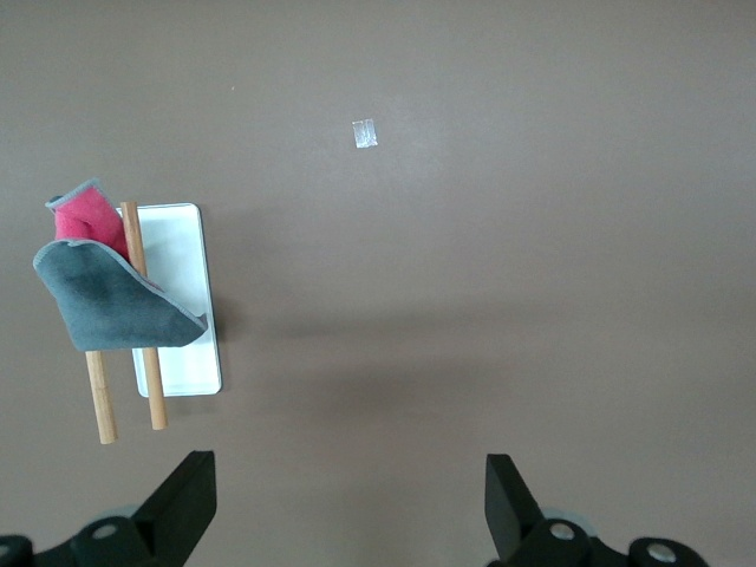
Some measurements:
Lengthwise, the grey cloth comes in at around 5.3in.
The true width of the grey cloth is 3.5in.
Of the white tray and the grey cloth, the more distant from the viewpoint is the white tray.
